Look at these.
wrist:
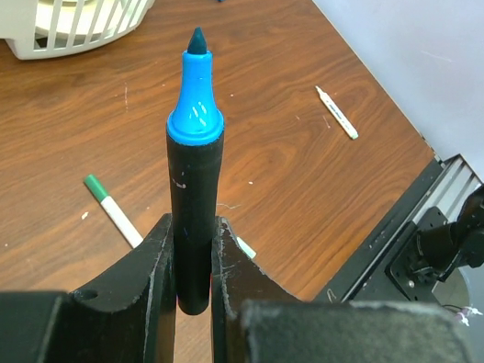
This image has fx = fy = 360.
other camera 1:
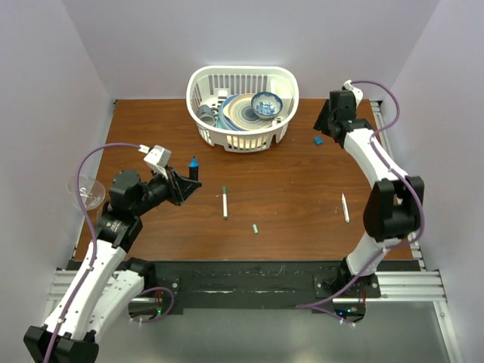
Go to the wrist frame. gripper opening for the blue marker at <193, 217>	14 mm
